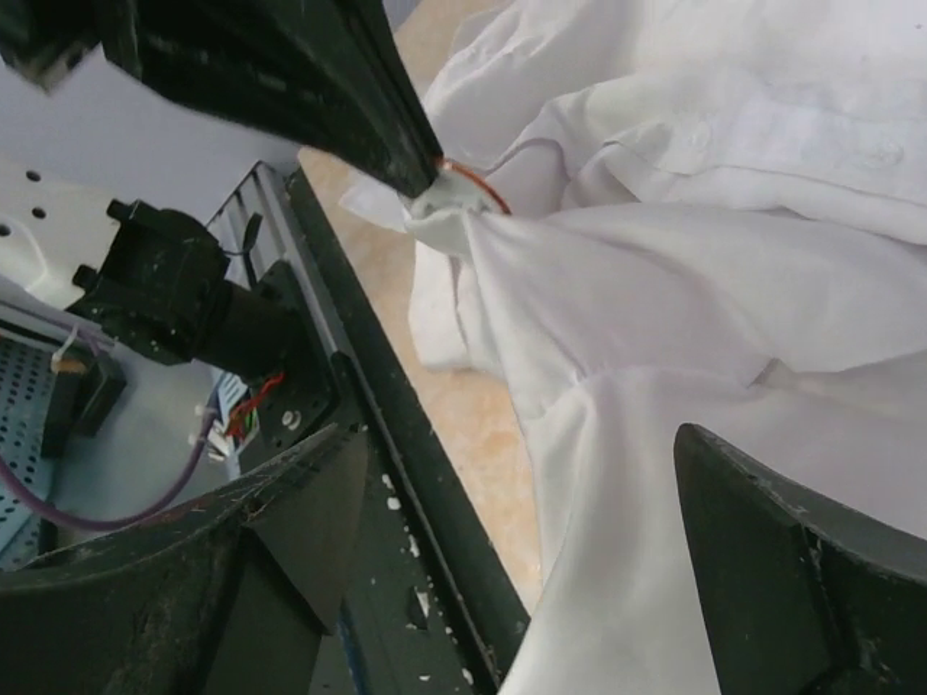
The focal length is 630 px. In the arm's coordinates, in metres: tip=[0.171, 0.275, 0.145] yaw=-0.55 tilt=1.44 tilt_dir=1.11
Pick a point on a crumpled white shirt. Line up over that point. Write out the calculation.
Crumpled white shirt: at (859, 217)
Where the gripper would land: (586, 477)
Gap right in the picture ~ 0.084 m
Gap up in the picture ~ 0.088 m
Picture right, in the arm's axes = (cos(yaw), sin(yaw)) = (cos(-0.55), sin(-0.55)) = (0.853, -0.523)
Picture up, in the arm's axes = (-sin(yaw), cos(yaw)) = (0.523, 0.853)
Move = gap right * picture right + gap up * picture up = 0.084 * (0.853, -0.523) + 0.088 * (0.523, 0.853) = (0.118, 0.031) m
New position = tip + move = (0.171, 0.275) + (0.118, 0.031) = (0.289, 0.306) m
Distance to move = sqrt(0.118**2 + 0.031**2) = 0.122 m
Lined up to begin with (within 0.02 m)? 0.122 >= 0.02, so no
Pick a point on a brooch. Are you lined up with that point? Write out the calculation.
Brooch: at (477, 186)
Where the gripper would land: (586, 477)
Gap right in the picture ~ -0.011 m
Gap up in the picture ~ 0.085 m
Picture right, in the arm's axes = (cos(yaw), sin(yaw)) = (cos(-0.55), sin(-0.55)) = (0.853, -0.523)
Picture up, in the arm's axes = (-sin(yaw), cos(yaw)) = (0.523, 0.853)
Move = gap right * picture right + gap up * picture up = -0.011 * (0.853, -0.523) + 0.085 * (0.523, 0.853) = (0.035, 0.078) m
New position = tip + move = (0.171, 0.275) + (0.035, 0.078) = (0.206, 0.353) m
Distance to move = sqrt(0.035**2 + 0.078**2) = 0.085 m
Lined up (within 0.02 m)? 0.085 >= 0.02, so no
